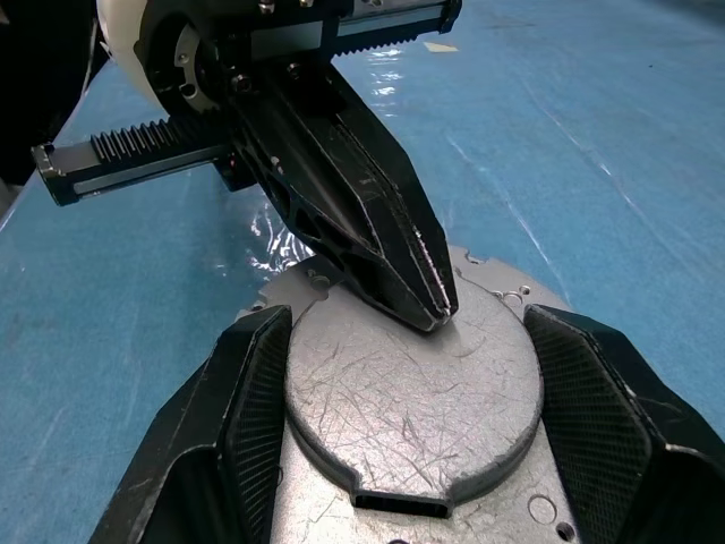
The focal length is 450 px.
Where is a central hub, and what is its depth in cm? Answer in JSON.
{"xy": [414, 419], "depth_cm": 7.9}
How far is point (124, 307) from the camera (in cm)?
17.0
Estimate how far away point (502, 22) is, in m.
0.398
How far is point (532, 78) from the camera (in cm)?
30.9
